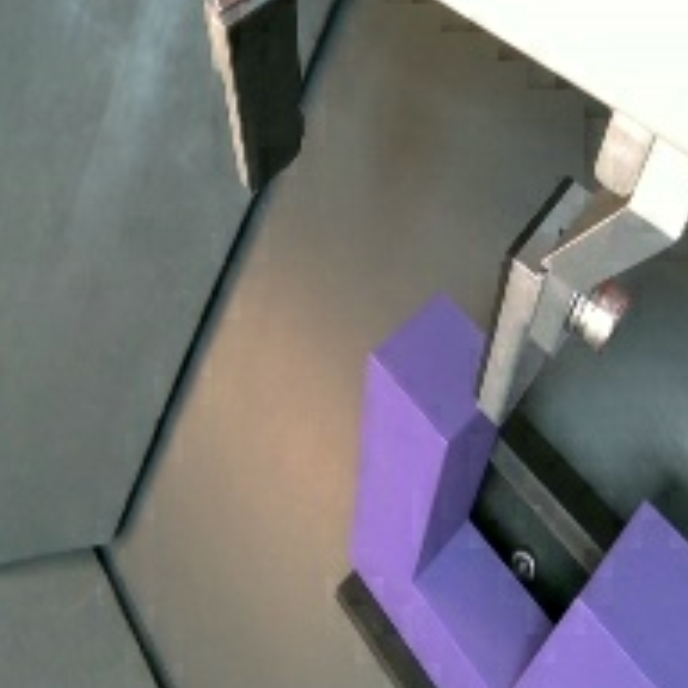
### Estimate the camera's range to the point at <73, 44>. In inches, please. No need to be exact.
11 inches.

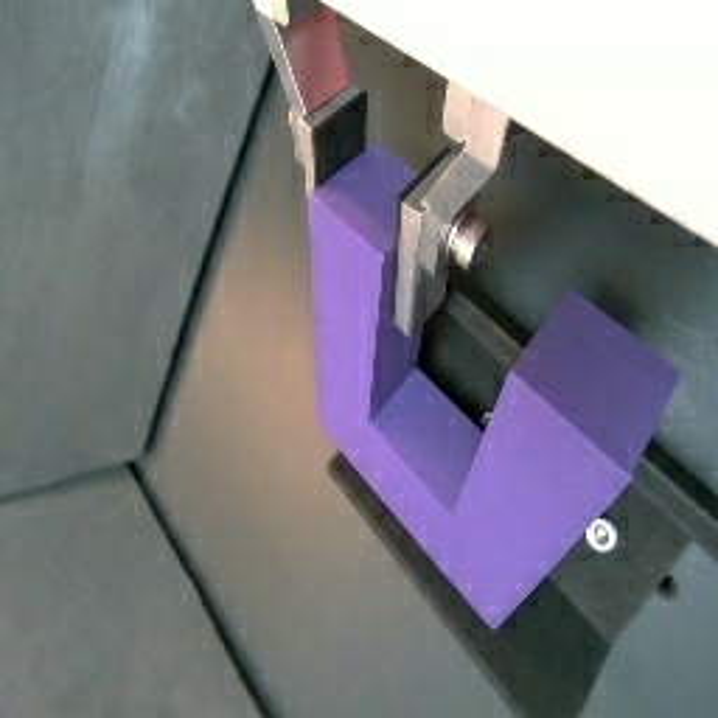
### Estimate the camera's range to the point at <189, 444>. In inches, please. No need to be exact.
12 inches.

